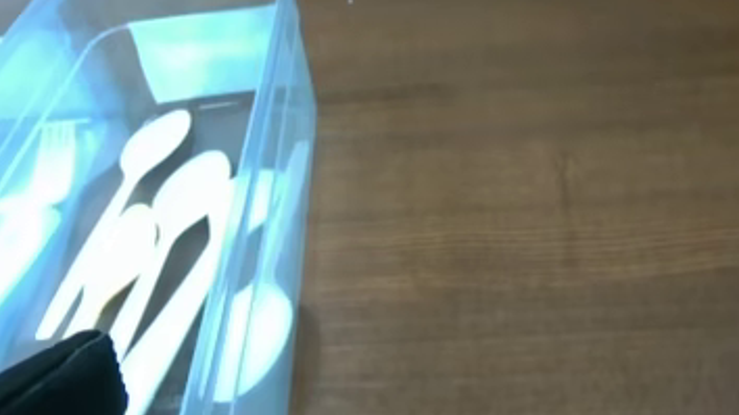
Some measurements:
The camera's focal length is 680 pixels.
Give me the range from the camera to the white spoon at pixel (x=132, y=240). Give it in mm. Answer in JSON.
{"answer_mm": 332}
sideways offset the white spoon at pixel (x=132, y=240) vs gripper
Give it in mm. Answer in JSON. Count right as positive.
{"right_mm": -157}
